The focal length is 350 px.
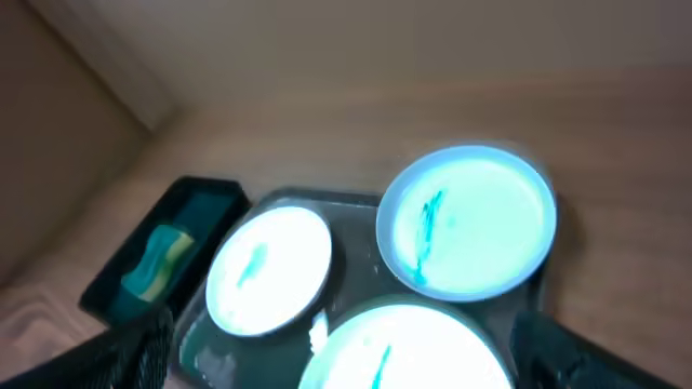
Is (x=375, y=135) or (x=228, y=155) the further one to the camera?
(x=228, y=155)

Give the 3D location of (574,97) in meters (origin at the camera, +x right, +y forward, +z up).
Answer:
(0.308, 0.461, 0.127)

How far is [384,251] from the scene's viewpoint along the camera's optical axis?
1.288 ft

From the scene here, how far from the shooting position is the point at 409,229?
1.346 feet

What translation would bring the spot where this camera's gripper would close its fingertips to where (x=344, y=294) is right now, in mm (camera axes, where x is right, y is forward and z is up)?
(2, 310, -82)

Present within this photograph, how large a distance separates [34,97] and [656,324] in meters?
1.096

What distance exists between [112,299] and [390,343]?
1.534ft

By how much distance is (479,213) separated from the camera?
385mm

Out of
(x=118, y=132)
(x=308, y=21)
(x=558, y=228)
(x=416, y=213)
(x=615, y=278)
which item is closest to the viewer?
(x=615, y=278)

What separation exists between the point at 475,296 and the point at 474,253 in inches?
1.96

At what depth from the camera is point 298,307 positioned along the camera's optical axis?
407mm

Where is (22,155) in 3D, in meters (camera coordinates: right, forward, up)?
(-0.694, 0.752, 0.082)

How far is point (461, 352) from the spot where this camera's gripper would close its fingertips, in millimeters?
269

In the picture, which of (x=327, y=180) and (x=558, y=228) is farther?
(x=327, y=180)

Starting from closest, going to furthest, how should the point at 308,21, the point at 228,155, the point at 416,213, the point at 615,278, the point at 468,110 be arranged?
the point at 615,278 → the point at 416,213 → the point at 468,110 → the point at 308,21 → the point at 228,155

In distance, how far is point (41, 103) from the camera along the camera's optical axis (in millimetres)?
775

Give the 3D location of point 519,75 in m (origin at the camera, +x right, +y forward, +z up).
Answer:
(0.268, 0.529, 0.179)

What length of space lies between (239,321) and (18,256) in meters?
0.670

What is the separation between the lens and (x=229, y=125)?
794mm

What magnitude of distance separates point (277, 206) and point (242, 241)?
2.98 inches

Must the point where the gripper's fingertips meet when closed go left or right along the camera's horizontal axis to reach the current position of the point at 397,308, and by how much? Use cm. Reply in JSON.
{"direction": "right", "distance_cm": 5.4}

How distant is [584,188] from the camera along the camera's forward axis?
14.84 inches

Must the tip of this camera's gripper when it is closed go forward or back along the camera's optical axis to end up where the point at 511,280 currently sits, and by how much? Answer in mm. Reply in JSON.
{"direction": "forward", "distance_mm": 231}

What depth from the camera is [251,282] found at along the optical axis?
0.468 metres

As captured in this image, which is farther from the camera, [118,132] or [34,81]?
[118,132]

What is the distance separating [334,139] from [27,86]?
0.700 metres

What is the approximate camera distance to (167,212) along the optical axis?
0.639 m
